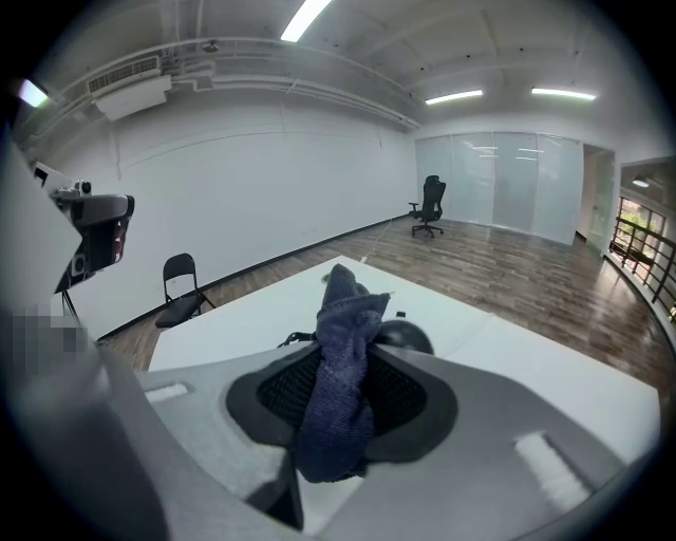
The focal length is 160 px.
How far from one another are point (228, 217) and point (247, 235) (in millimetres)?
395

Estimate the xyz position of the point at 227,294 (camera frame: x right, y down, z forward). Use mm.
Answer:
(-1585, 374, 1914)

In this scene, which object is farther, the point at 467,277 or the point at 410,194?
the point at 410,194

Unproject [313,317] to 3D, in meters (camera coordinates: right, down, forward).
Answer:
(-0.056, 0.097, 0.297)

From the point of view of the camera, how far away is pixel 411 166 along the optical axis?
381.5cm

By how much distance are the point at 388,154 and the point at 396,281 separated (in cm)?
411.0

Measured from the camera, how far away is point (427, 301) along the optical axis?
28.6cm

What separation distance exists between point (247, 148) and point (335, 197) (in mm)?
1710

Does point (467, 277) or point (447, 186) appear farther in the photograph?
point (447, 186)

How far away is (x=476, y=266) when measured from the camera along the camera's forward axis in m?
1.587

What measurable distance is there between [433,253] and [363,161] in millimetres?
2383

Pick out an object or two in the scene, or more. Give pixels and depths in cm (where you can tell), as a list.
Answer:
- black folding chair (182, 283)
- office chair (427, 205): 246.3 cm
- dark blue cloth (340, 370)

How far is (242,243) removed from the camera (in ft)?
7.350

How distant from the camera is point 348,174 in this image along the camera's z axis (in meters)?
2.900

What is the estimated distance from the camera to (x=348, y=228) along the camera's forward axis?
329.1cm

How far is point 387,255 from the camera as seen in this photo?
7.411 feet

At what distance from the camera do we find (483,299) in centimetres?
114.0
